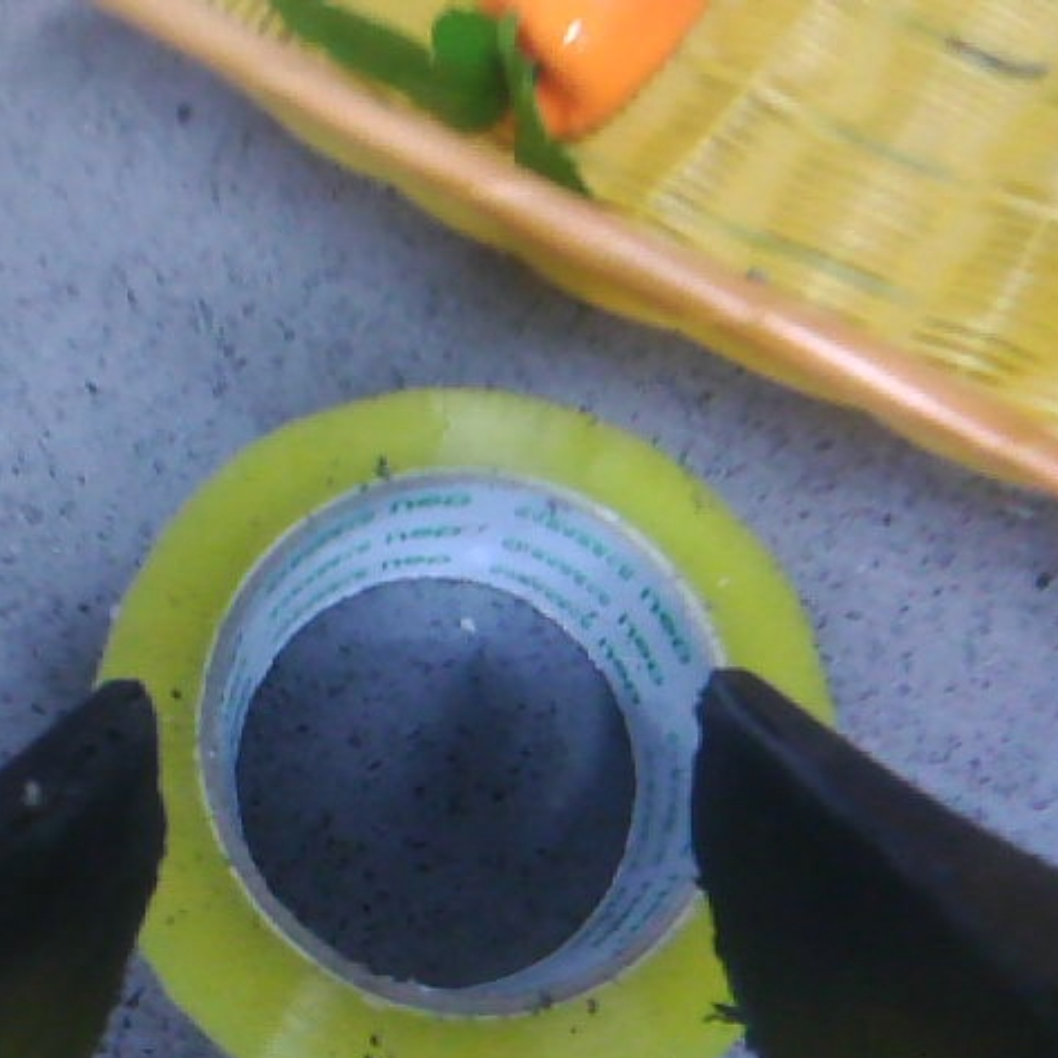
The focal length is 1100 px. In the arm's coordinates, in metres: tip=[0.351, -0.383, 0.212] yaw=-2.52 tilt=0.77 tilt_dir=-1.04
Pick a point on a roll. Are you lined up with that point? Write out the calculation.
Roll: pixel (448, 437)
Where the gripper would land, going straight down: (362, 873)
Offset right in the image ≈ 0.007 m
Offset up in the image ≈ 0.060 m
Image right, in the arm's axes = (cos(yaw), sin(yaw)) = (cos(-2.52), sin(-2.52)) = (-0.813, -0.582)
Image up, in the arm's axes = (-sin(yaw), cos(yaw)) = (0.582, -0.813)
Move = offset right × image right + offset up × image up = 0.007 × (-0.813, -0.582) + 0.060 × (0.582, -0.813) = (0.029, -0.053) m
Goal = tip + move = (0.351, -0.383) + (0.029, -0.053) = (0.380, -0.436) m
Distance to move = √(0.029² + (-0.053)²) = 0.060 m
Lined up (within 0.02 m)? 0.060 ≥ 0.02, so no
